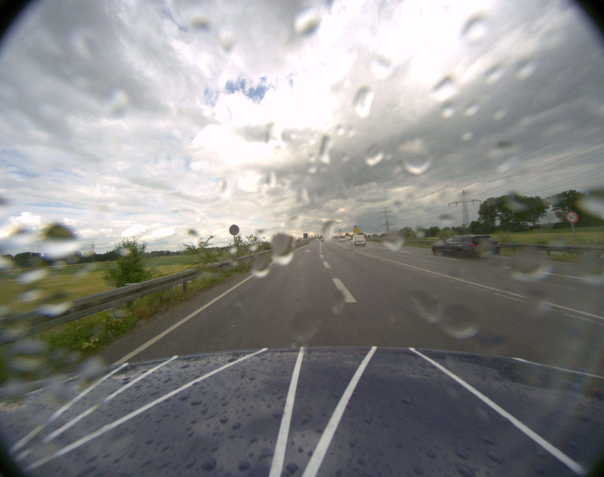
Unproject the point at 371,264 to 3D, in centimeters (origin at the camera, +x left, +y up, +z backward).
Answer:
(-392, -138, -1225)

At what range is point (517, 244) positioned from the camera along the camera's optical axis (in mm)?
10631

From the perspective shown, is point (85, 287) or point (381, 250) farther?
point (85, 287)

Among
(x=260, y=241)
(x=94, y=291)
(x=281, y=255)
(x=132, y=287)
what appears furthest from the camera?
(x=260, y=241)

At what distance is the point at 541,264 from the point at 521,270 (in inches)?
101

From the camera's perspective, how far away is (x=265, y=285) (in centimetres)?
771

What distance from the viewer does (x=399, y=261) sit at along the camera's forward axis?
43.4ft

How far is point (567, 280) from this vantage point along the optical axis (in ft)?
23.2

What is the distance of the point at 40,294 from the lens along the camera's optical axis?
88.4 ft

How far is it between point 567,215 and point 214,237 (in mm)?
28543

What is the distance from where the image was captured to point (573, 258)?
1054 cm

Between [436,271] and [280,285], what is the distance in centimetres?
701

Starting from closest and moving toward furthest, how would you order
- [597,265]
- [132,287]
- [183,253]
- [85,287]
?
[597,265] < [132,287] < [183,253] < [85,287]

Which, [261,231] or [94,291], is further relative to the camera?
[261,231]

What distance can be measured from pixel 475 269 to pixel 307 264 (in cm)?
847

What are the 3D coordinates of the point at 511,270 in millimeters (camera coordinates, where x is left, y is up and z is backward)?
(-8930, -1277, -9102)

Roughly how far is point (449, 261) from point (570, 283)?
5570 mm

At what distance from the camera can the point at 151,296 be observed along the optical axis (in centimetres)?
467

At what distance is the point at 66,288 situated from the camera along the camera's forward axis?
31.4 meters

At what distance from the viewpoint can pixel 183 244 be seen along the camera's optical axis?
77.5 feet

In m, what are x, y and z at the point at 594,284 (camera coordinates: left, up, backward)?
(-8.85, -1.34, -6.44)

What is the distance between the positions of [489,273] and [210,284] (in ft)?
36.1

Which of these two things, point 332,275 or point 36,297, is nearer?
point 332,275
